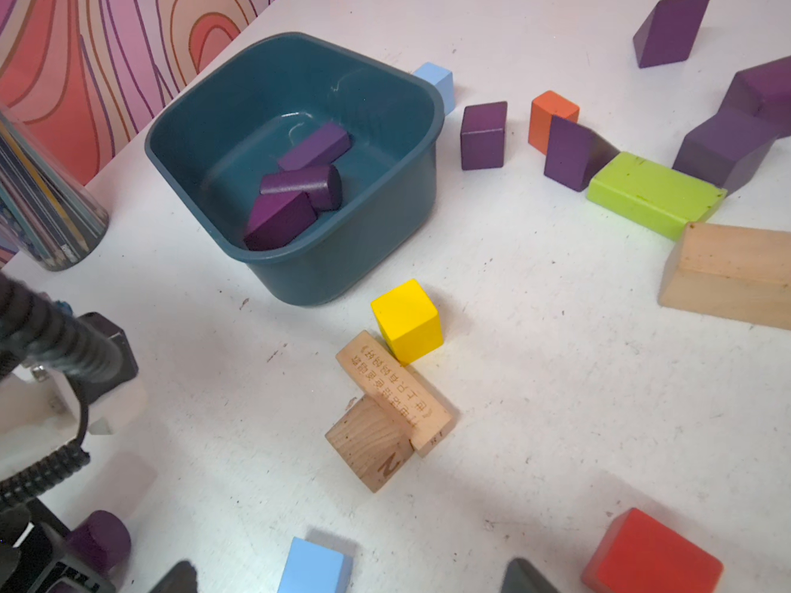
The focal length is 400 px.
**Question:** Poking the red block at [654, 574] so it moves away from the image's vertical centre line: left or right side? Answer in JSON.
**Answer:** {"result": "left"}

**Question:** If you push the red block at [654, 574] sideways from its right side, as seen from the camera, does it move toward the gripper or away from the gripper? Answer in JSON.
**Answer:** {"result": "toward the gripper"}

